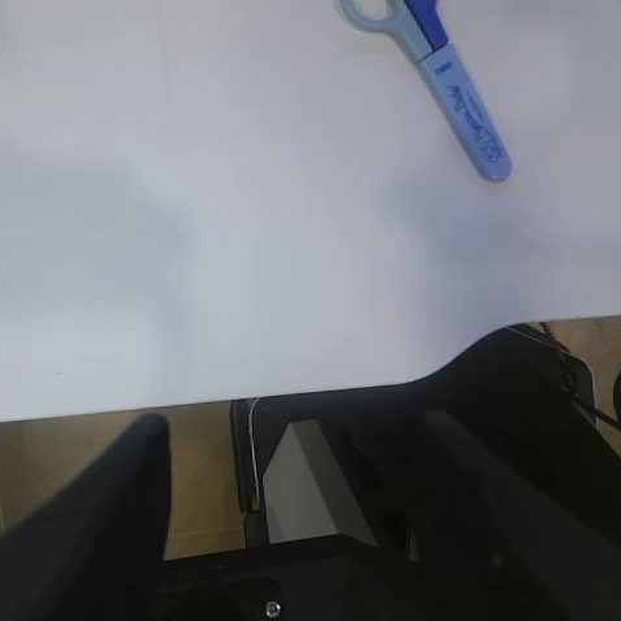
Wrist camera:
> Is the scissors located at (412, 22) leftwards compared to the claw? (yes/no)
No
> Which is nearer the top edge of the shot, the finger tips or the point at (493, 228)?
The point at (493, 228)
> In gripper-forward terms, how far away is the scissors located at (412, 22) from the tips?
222 millimetres
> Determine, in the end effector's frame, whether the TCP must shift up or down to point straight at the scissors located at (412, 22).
Up
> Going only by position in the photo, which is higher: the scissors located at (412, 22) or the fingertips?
The scissors located at (412, 22)
